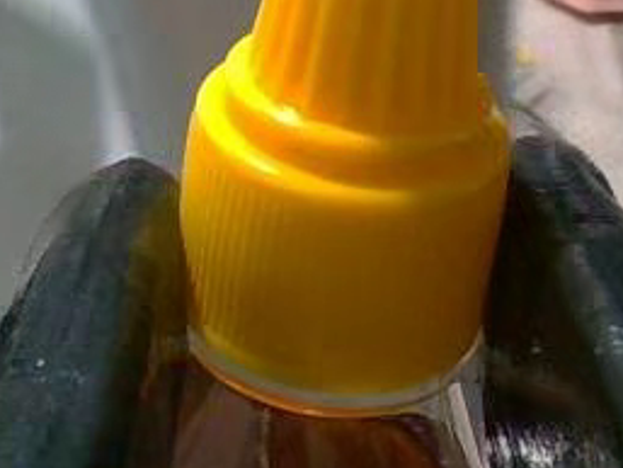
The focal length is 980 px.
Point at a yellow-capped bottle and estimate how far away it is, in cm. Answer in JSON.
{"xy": [345, 173], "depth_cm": 7.2}
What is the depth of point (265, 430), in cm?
8.7
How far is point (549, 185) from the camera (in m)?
0.083
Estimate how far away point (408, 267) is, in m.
0.076
